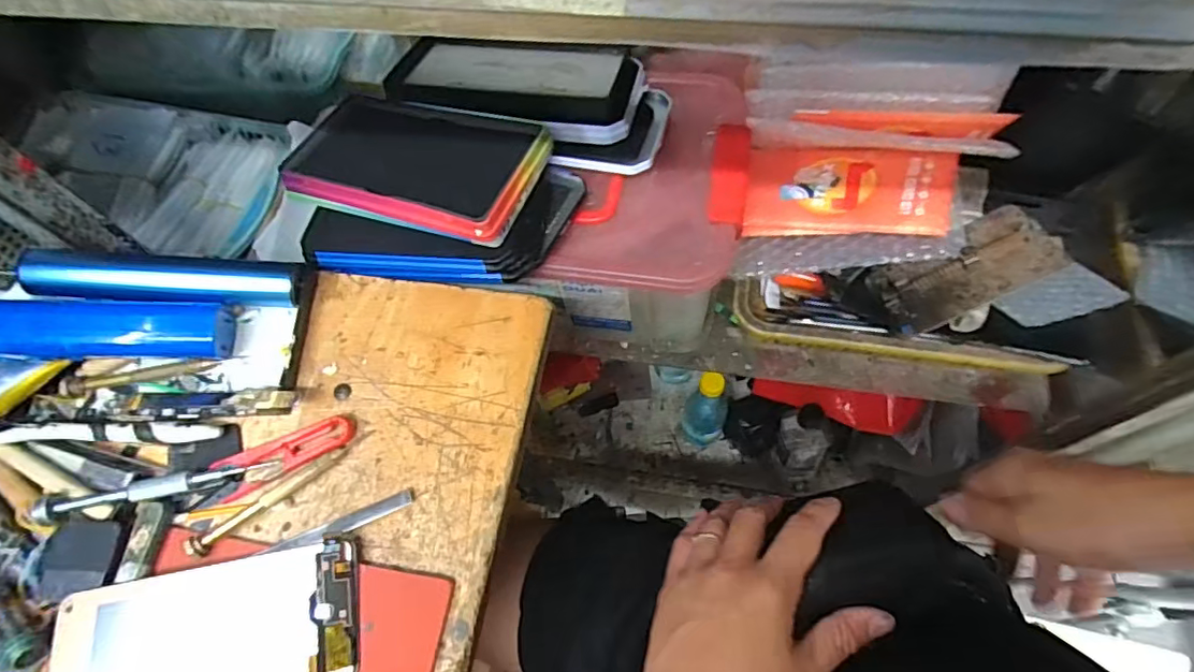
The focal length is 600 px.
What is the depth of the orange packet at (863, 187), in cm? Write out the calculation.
Edge pixels: (745, 191), (954, 191)
Actual span ≈ 16.9 cm
Apparent span = 954 − 745 = 209 px
Depth = focal length × actual span ÷ apparent span = 600 × 16.9 ÷ 209 = 48.5 cm
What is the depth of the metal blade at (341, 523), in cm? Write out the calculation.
Edge pixels: (265, 553), (414, 491)
Actual span ≈ 9.1 cm
Apparent span = √((414 − 265)² + (553 − 491)²) = 161 px
Depth = focal length × actual span ÷ apparent span = 600 × 9.1 ÷ 161 = 33.9 cm
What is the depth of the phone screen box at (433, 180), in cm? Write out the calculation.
Edge pixels: (306, 136), (531, 192)
Actual span ≈ 16.8 cm
Apparent span = √((531 − 306)² + (192 − 136)²) = 232 px
Depth = focal length × actual span ÷ apparent span = 600 × 16.8 ÷ 232 = 43.4 cm
